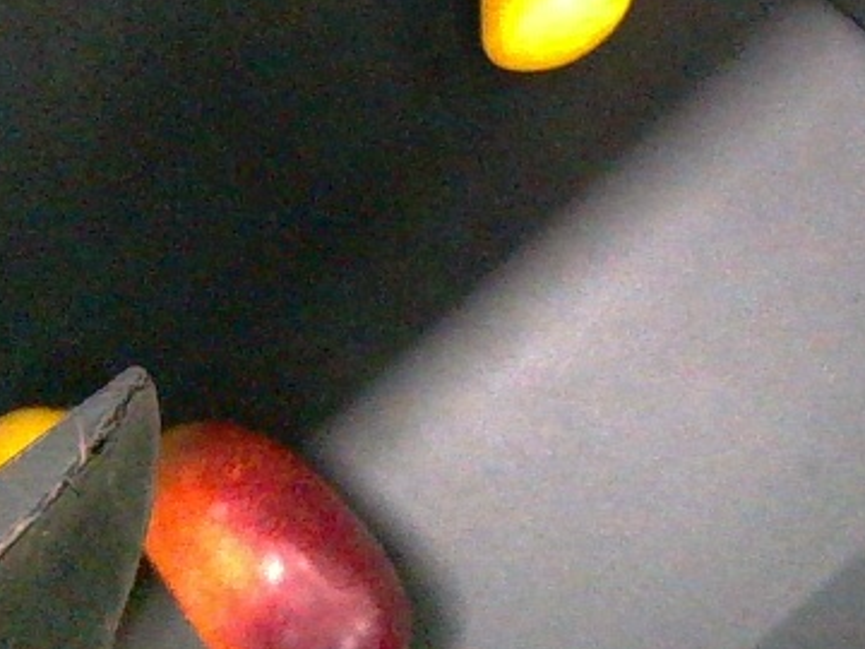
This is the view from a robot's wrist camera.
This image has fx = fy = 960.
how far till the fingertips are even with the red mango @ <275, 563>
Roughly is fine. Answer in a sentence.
The axial distance from the jaws to the red mango @ <275, 563> is 12 centimeters.
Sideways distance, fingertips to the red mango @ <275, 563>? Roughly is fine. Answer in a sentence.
Laterally, the red mango @ <275, 563> lies away from the gripper tips by 7 centimeters to the left.
